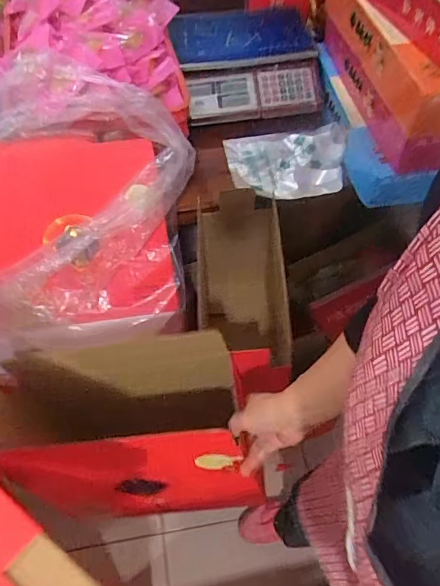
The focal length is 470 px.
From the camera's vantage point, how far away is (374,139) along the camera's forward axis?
91.8 centimetres

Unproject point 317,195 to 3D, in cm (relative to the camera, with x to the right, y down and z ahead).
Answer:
(20.2, -20.2, 98.0)

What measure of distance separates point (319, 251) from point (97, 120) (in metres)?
0.785

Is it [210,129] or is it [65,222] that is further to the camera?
[210,129]

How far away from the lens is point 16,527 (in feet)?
1.141

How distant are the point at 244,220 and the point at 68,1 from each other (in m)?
0.586

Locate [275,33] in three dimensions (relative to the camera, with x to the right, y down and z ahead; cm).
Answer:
(14.2, -66.0, 120.0)

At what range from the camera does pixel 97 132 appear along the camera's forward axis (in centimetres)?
87.7

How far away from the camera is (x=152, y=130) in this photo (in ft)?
2.672

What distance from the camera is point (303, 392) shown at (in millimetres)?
545

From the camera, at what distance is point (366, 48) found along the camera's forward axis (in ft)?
2.936

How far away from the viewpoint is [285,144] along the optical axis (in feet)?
3.419

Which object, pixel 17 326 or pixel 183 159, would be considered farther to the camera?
pixel 17 326

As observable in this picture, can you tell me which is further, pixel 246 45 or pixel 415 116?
pixel 246 45

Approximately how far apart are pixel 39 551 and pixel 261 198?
30.15 inches

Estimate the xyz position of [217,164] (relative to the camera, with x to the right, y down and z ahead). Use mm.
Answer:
(-6, -287, 1050)

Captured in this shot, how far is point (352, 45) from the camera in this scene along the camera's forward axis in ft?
3.228

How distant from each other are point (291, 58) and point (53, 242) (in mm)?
656

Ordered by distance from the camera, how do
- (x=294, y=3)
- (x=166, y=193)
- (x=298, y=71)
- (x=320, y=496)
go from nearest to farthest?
(x=320, y=496)
(x=166, y=193)
(x=298, y=71)
(x=294, y=3)

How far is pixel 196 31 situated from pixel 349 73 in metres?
0.376

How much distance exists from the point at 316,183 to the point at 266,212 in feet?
0.386

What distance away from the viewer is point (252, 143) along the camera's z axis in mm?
1044

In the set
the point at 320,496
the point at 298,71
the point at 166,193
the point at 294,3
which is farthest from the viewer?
the point at 294,3
